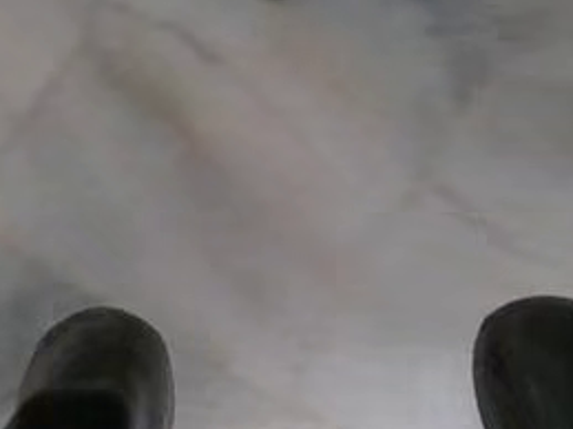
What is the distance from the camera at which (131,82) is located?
68.4cm

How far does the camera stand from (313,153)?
673 mm

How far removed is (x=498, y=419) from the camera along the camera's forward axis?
0.312ft

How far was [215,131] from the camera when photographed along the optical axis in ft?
2.218

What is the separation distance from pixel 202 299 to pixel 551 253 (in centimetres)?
25.4

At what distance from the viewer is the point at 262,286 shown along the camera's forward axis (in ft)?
2.131

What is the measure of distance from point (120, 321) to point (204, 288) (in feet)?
1.787

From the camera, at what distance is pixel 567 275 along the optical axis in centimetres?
65.9

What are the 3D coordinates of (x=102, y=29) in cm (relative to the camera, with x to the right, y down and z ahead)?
(-14.3, -14.2, 69.5)

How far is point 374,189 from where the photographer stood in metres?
0.668

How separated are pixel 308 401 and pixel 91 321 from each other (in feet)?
1.772

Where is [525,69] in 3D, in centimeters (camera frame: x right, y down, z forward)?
(17.4, -10.5, 69.4)

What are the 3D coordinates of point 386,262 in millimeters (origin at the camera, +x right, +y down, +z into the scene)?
(70, 35, 656)

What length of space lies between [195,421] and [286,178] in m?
0.190

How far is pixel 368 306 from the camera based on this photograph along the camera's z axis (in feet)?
2.126

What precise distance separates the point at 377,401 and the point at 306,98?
230 millimetres

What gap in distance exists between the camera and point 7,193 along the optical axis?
26.07 inches

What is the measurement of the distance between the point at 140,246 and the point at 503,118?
0.283m
